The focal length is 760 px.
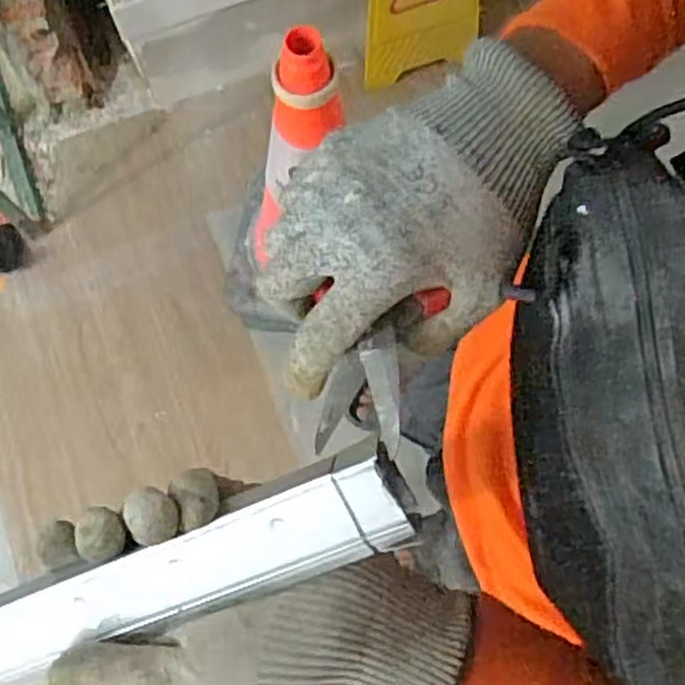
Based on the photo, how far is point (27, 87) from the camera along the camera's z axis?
174.2cm

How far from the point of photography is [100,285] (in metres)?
1.770

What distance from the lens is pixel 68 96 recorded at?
1.808 meters

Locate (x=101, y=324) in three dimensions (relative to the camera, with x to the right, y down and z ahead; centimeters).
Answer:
(-56.3, -4.7, 176.2)

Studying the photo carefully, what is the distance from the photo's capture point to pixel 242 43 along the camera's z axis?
68.62 inches

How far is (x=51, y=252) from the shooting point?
1.782 metres

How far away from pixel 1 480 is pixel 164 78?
37.91 inches

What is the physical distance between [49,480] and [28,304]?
406 mm

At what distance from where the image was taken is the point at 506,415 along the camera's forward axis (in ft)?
1.820

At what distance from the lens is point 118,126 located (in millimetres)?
1811

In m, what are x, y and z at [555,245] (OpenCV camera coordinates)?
(0.092, -0.043, 0.329)

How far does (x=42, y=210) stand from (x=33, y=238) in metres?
0.110

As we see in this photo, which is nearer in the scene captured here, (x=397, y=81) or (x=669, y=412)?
(x=669, y=412)

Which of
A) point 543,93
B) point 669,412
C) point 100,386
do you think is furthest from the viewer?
point 100,386

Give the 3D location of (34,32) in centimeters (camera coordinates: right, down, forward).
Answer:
(-68.6, -69.2, 163.1)

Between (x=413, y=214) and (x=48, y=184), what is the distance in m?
1.665

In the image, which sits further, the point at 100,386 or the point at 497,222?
the point at 100,386

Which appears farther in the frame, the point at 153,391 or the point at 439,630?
the point at 153,391

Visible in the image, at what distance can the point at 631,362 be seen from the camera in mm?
310

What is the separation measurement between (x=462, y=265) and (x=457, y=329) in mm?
33

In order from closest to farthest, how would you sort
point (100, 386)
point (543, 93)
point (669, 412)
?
point (669, 412)
point (543, 93)
point (100, 386)

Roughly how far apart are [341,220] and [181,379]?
59.52 inches

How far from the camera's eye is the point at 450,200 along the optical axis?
319mm
